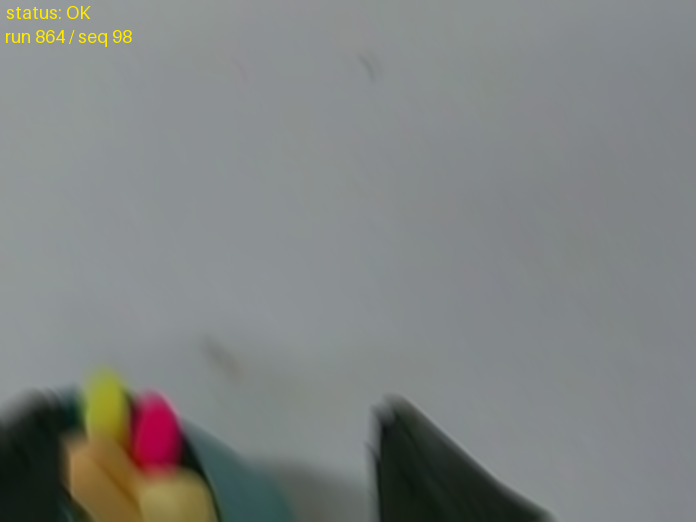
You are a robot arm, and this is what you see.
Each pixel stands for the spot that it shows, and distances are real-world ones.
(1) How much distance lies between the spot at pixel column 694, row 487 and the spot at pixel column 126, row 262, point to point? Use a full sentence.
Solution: Going straight from the spot at pixel column 694, row 487 to the spot at pixel column 126, row 262 covers 307 mm.
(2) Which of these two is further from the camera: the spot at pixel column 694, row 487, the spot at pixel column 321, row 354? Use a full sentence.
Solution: Between the spot at pixel column 694, row 487 and the spot at pixel column 321, row 354, the greater distance from the camera belongs to the spot at pixel column 321, row 354.
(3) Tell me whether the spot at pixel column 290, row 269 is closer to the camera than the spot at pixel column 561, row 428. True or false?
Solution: False
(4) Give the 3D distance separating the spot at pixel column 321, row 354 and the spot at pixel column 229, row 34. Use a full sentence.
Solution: The vector from the spot at pixel column 321, row 354 to the spot at pixel column 229, row 34 has a length of 218 mm.
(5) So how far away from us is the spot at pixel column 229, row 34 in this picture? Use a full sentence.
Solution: In this image, the depth of the spot at pixel column 229, row 34 is roughly 580 mm.
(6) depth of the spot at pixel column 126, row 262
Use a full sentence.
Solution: The scene depth at the spot at pixel column 126, row 262 is 537 mm.
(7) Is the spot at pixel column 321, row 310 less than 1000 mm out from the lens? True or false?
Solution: True
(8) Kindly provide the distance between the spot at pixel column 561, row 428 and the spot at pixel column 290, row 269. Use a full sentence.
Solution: The direct distance between the spot at pixel column 561, row 428 and the spot at pixel column 290, row 269 works out to 155 mm.
